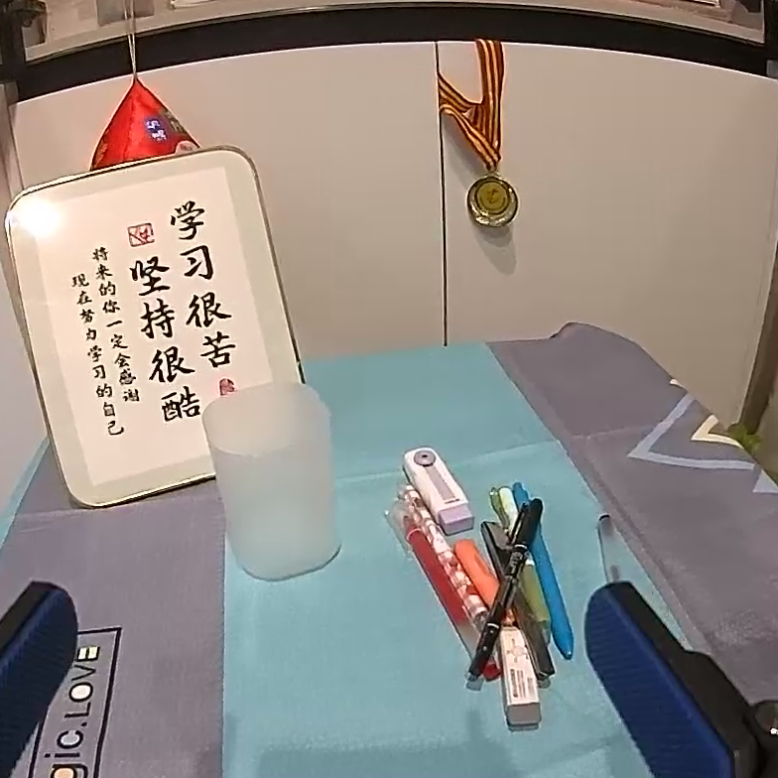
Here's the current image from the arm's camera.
Q1. Which would need a smaller patch of clear table to be put down, the white calligraphy sign located at (150, 287) or the frosted cup located at (266, 435)?
A1. The frosted cup.

Q2. Suppose the frosted cup located at (266, 435) exactly fills one box and the white calligraphy sign located at (150, 287) exactly fills another. Which box holds the white calligraphy sign located at (150, 287), the smaller box or the bigger box?
A2. The bigger box.

Q3. If the picture stays fixed, which way must the frame move to put the frosted cup located at (266, 435) in the centre, left or right?
A3. Left.

